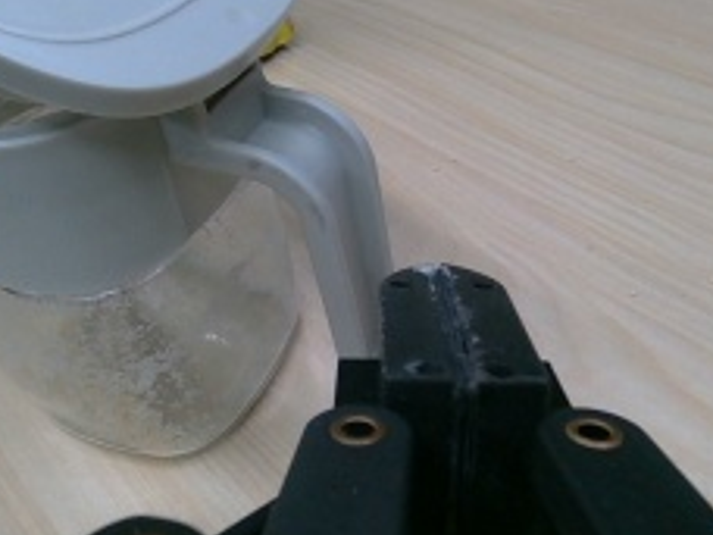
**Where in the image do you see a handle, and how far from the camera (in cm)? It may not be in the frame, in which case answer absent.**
(x=333, y=189), 13.1 cm

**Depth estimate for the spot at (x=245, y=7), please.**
Roughly 11.7 cm.

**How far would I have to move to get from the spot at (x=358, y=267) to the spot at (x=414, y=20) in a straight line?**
They're about 25.9 cm apart.

